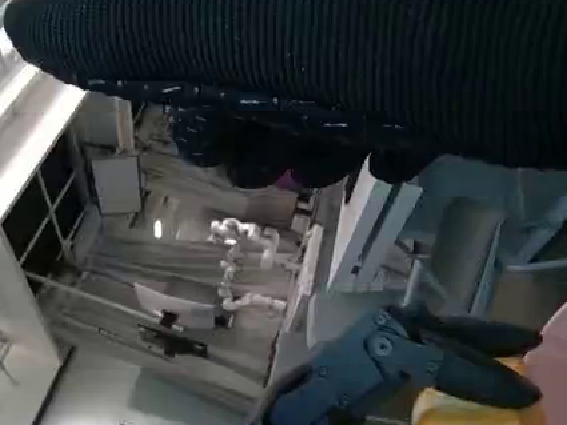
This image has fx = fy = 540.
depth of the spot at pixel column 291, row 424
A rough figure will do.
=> 19 cm.
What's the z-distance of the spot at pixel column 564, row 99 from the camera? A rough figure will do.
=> 9 cm.
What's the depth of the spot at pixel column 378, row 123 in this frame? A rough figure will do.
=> 10 cm.
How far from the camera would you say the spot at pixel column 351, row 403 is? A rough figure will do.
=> 19 cm.
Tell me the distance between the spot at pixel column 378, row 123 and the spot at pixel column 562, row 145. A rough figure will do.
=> 3 cm.
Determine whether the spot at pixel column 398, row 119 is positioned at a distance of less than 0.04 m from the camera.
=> No.
